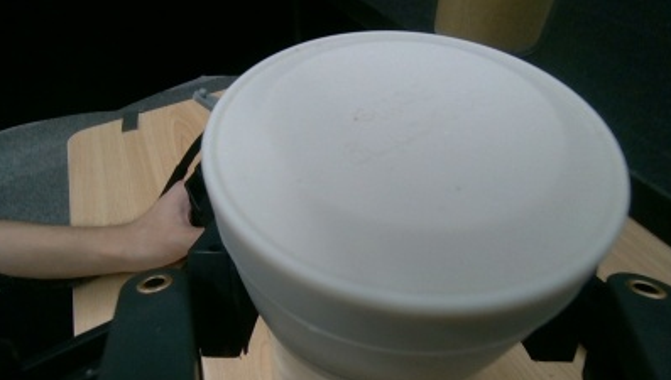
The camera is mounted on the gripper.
[request] Let me know the depth of point [639, 200]. Measure in cm. Just the number.
[reply] 37.3
[request] Which object, point [203, 125] or point [528, 112], has more distance to the camera?
[reply] point [203, 125]
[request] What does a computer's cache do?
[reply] Stores frequently used data for quick access
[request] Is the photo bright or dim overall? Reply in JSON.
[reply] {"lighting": "dim"}
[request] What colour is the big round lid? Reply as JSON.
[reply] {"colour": "white"}
[request] What's the z-distance of the white lid near [413, 164] from the camera in cm? Just the number.
[reply] 6.3
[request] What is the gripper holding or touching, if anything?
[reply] It appears to be holding a round white container between its jaws.
